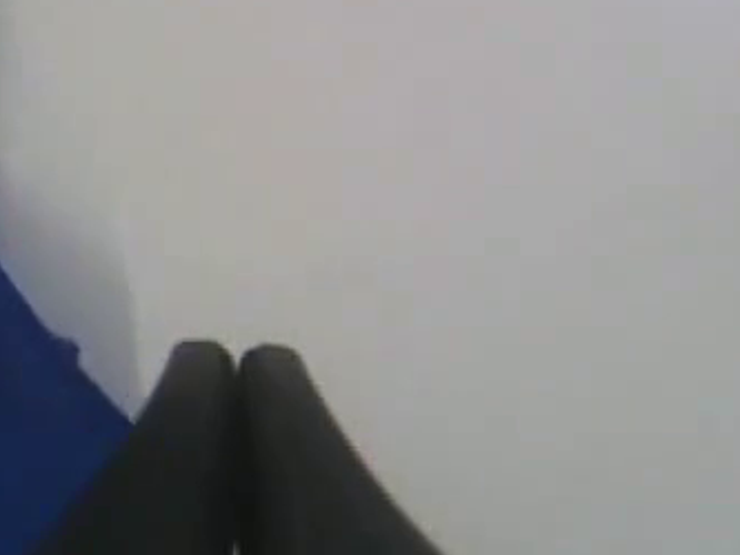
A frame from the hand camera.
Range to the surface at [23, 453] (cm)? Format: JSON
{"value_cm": 27.6}
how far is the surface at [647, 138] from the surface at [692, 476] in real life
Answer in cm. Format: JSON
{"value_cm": 8.1}
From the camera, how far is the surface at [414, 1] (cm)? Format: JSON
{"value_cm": 31.0}
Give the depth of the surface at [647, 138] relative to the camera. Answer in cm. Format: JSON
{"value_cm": 28.2}
